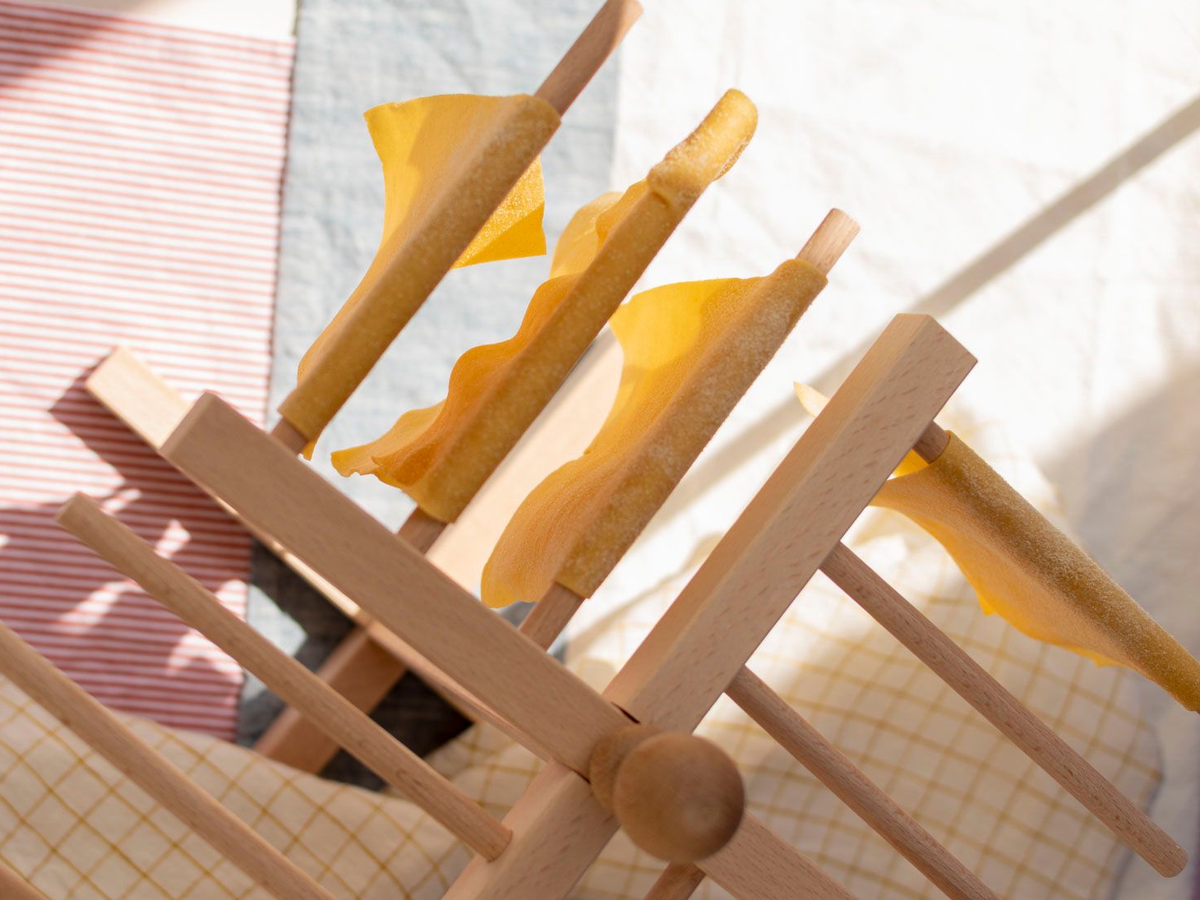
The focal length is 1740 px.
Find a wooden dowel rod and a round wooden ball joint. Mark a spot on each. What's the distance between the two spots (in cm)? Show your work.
Wooden dowel rod: at (283, 676), depth ≈ 50.9 cm
Round wooden ball joint: at (667, 791), depth ≈ 48.9 cm
Gap across the image ≈ 11.4 cm
Depth gap = 50.9 − 48.9 = 2.0 cm
Straight-line distance = √(gap across the image² + depth gap²) = √(11.4² + 2.0²) = 11.6 cm
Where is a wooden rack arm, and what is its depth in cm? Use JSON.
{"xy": [393, 580], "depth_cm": 48.5}
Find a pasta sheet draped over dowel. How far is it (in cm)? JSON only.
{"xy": [549, 328], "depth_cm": 51.2}
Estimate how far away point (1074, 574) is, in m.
0.57
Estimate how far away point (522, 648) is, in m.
0.50
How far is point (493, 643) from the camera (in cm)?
49.8
